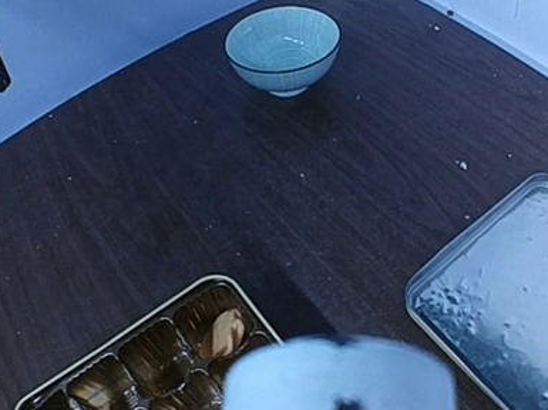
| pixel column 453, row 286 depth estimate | 33cm. |
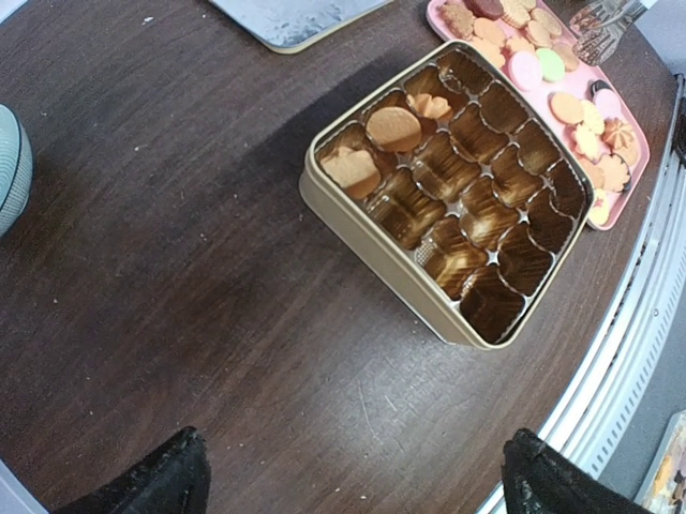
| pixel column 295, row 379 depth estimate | 24cm. |
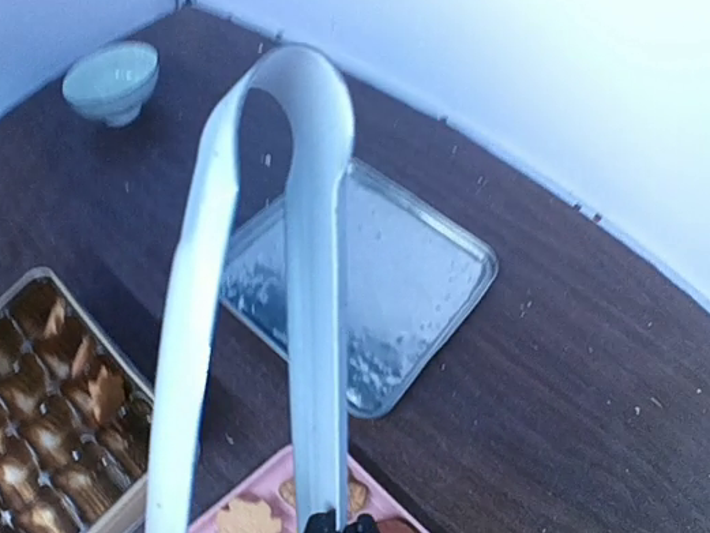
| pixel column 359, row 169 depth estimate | 43cm. |
